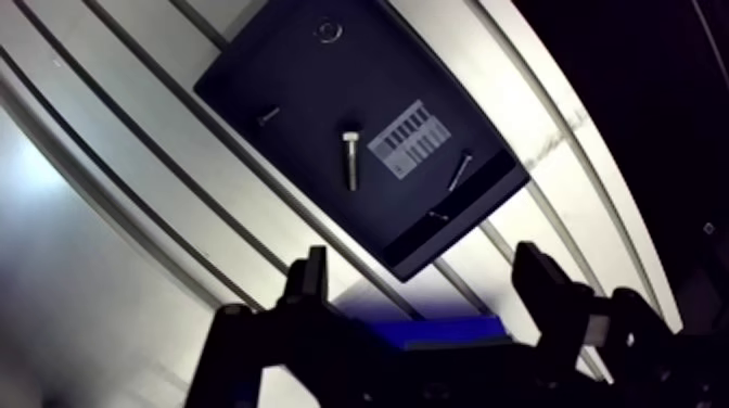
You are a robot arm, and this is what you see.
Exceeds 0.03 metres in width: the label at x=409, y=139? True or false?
True.
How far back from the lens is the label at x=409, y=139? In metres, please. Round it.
0.29 metres.
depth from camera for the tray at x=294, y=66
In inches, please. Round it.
11 inches.
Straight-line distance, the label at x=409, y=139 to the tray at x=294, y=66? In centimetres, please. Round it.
10 centimetres.
